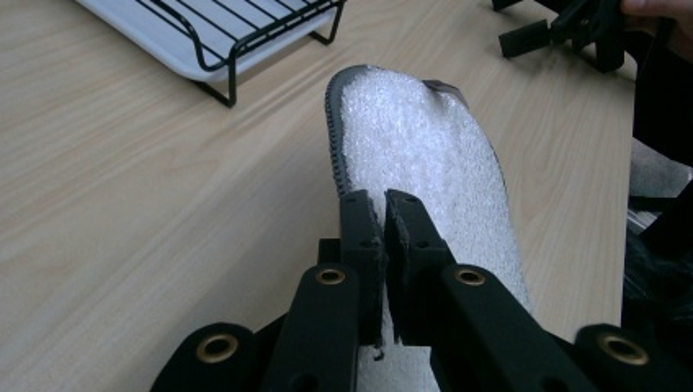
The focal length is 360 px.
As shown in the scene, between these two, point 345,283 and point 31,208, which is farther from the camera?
point 31,208

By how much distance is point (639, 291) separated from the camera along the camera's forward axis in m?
0.316

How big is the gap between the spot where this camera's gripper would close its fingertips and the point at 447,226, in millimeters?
36

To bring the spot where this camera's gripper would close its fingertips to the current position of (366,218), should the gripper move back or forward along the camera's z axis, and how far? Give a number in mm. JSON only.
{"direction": "back", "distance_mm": 24}

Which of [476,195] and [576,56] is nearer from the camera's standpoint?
[476,195]

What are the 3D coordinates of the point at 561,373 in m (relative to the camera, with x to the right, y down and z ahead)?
(0.029, 0.024, 0.048)

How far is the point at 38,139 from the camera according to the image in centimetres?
17.3

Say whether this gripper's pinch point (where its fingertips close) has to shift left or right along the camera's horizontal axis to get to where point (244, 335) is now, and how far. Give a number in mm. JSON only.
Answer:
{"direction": "left", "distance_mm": 26}

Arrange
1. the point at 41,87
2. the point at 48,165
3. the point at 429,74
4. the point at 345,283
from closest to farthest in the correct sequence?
the point at 345,283 < the point at 48,165 < the point at 41,87 < the point at 429,74

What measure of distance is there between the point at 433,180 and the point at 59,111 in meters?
0.194

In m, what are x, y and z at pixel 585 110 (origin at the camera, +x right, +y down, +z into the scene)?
(0.223, -0.080, 0.328)

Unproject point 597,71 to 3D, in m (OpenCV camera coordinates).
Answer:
(0.272, -0.136, 0.382)

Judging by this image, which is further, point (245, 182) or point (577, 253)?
point (577, 253)

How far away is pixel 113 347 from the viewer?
135 mm

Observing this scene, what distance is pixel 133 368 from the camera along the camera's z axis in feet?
0.435

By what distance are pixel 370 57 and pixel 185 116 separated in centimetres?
15.3

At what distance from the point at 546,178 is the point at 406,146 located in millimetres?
166

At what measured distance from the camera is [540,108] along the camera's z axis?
1.018ft

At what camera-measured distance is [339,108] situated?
5.41 inches

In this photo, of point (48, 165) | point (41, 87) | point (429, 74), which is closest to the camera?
point (48, 165)

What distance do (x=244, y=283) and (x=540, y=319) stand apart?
0.157m

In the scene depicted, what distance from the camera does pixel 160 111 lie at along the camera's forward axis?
0.659 feet

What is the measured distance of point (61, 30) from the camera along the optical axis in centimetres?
21.6

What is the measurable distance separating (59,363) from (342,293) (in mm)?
128

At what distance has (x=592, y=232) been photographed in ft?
0.787

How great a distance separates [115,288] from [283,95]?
148 mm

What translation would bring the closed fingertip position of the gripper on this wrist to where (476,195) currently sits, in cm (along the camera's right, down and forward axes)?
(4.7, -0.8, 4.1)
